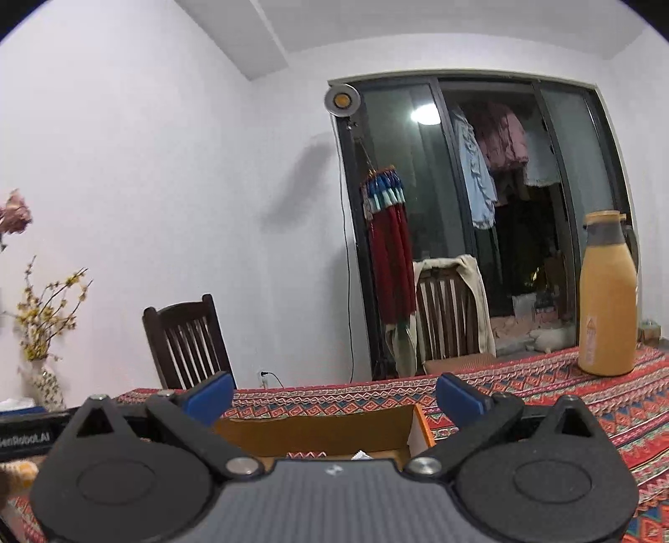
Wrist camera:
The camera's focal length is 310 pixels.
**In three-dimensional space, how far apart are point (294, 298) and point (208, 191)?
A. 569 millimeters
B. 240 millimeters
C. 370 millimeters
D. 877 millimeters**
D

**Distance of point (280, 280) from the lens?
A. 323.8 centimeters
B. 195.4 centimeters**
B

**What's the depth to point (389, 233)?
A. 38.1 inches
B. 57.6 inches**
B

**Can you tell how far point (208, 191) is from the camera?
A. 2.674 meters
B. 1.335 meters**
B

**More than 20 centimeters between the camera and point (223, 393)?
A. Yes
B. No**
B

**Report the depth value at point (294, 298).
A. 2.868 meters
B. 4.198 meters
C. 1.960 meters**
C

